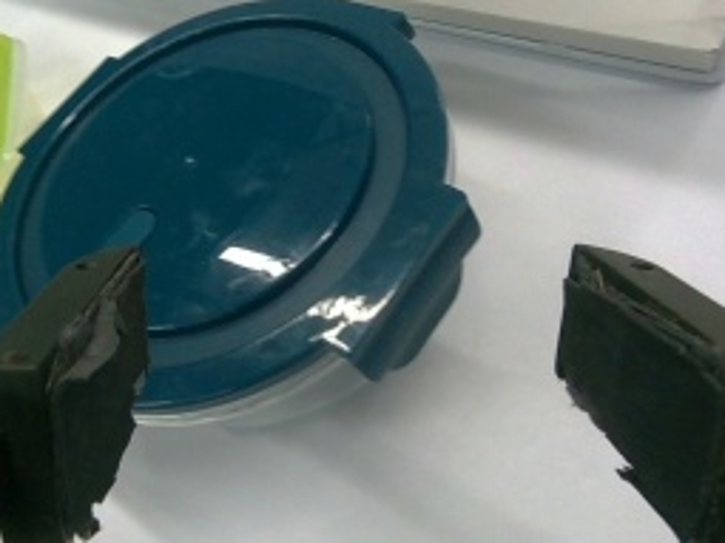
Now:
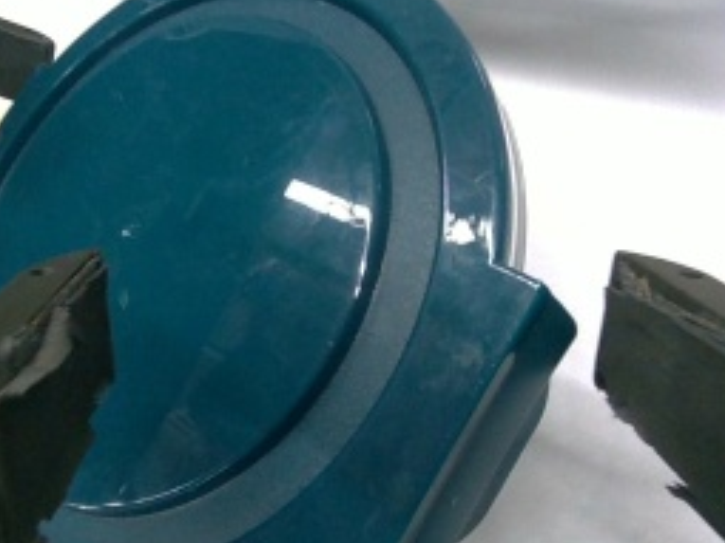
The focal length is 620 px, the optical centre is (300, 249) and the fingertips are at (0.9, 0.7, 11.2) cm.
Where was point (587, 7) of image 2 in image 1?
[498, 80]
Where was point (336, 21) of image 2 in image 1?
[344, 51]
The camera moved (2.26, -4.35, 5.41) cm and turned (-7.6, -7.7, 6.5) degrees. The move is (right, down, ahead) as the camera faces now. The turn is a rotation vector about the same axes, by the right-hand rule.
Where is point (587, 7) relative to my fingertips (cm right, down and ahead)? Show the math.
In image 1: (498, 80)
Lens distortion: small
Corrected for the turn = (498, 80) rotated by (7.6, 7.7, -6.5) degrees = (579, -53)
Parallax in y = -53 - 7 = -60 px
Pixels from centre = -53 - 249 = -302 px
Depth = (focal length * move down - pixels from centre * move ahead) / parallax = (620 * (-4.35) - (-302) * 5.41) / (-60) = (-2697 - (-1633.82)) / (-60) = -1063.18 / (-60) = 17.7 cm
Right of the camera = (x - centre x) * depth / focal length = (587 - 300) * 17.7 / 620 = 8.2 cm
Down from the camera = (y - centre y) * depth / focal length = (7 - 249) * 17.7 / 620 = -6.9 cm
Offset = (right, down, depth) - fingertips = (8.2, -6.9, 17.7) - (0.9, 0.7, 11.2) = (7.3, -7.6, 6.5) cm
Between the fingers? no
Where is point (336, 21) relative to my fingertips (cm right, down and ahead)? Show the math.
In image 1: (344, 51)
Lens distortion: small
Corrected for the turn = (344, 51) rotated by (7.6, 7.7, -6.5) degrees = (404, -57)
Parallax in y = -57 - 21 = -78 px
Pixels from centre = -57 - 249 = -306 px
Depth = (focal length * move down - pixels from centre * move ahead) / parallax = (620 * (-4.35) - (-306) * 5.41) / (-78) = (-2697 - (-1655.46)) / (-78) = -1041.54 / (-78) = 13.4 cm
Right of the camera = (x - centre x) * depth / focal length = (336 - 300) * 13.4 / 620 = 0.8 cm
Down from the camera = (y - centre y) * depth / focal length = (21 - 249) * 13.4 / 620 = -4.9 cm
Offset = (right, down, depth) - fingertips = (0.8, -4.9, 13.4) - (0.9, 0.7, 11.2) = (-0.1, -5.6, 2.2) cm
Between the fingers? no
